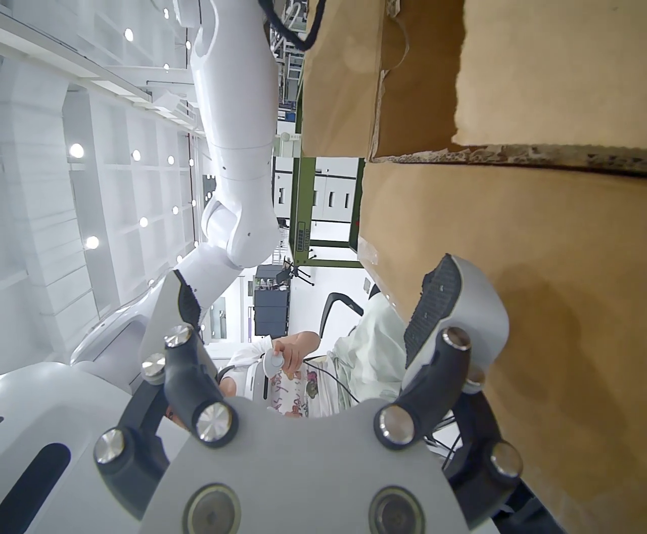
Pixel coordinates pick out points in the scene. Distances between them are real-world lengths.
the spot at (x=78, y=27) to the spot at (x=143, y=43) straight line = 1483 millimetres
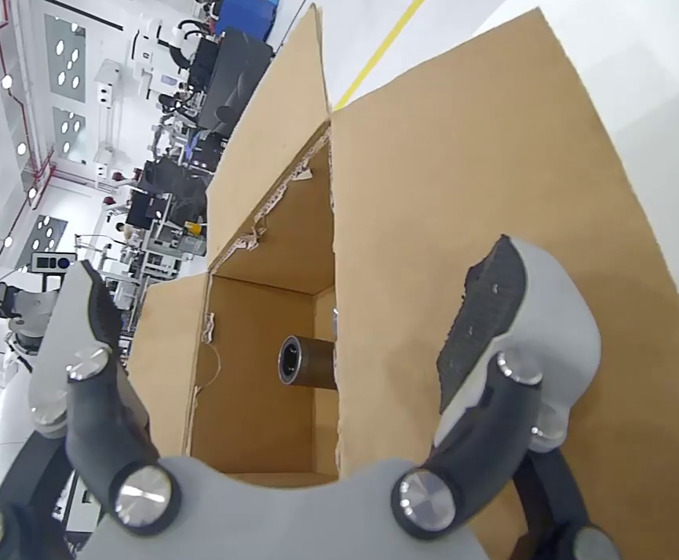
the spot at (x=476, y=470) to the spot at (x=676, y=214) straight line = 222 millimetres
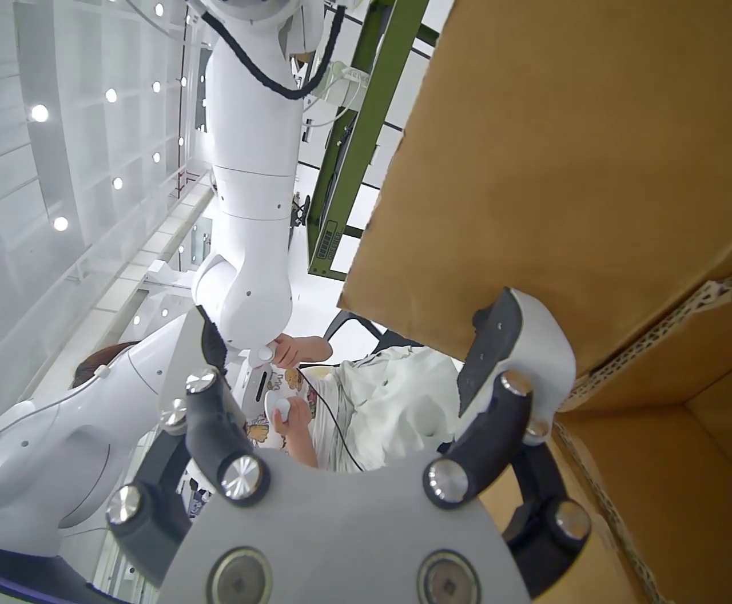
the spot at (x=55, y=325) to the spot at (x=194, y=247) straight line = 2883 millimetres
